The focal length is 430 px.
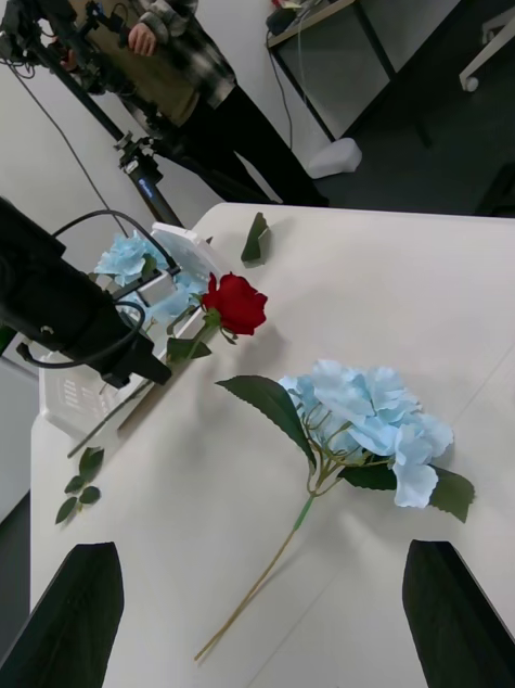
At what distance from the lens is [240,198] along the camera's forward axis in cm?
141.7

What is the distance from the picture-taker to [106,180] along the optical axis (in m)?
2.07

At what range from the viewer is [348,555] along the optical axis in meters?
0.33

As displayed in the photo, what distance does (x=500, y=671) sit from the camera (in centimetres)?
7.2

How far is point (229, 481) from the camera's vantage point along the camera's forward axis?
46.5 centimetres

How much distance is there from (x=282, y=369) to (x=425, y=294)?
0.600 feet

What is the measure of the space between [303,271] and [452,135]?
5.544 ft

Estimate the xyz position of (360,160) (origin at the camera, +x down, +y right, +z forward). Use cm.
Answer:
(-99.2, 55.5, 229.4)

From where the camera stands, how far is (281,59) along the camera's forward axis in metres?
2.22

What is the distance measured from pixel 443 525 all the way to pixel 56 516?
59.0 centimetres

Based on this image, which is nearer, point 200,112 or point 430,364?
point 430,364

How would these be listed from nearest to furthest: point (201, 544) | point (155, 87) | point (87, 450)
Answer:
1. point (201, 544)
2. point (87, 450)
3. point (155, 87)

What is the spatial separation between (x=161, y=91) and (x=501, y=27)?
162.0cm

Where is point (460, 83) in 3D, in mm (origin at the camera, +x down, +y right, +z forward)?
(-1279, 994, 2078)

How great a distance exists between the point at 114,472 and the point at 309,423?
0.41 metres

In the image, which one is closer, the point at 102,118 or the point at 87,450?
the point at 87,450

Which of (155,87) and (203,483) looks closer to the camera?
(203,483)

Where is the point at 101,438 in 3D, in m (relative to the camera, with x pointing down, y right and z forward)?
(0.150, -0.247, 0.669)

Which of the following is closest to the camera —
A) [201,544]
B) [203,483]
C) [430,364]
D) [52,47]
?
[430,364]

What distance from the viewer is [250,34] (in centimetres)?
211.7

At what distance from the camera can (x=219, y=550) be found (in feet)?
1.37

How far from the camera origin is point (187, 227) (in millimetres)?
2350

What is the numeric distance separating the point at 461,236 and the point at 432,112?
80.06 inches
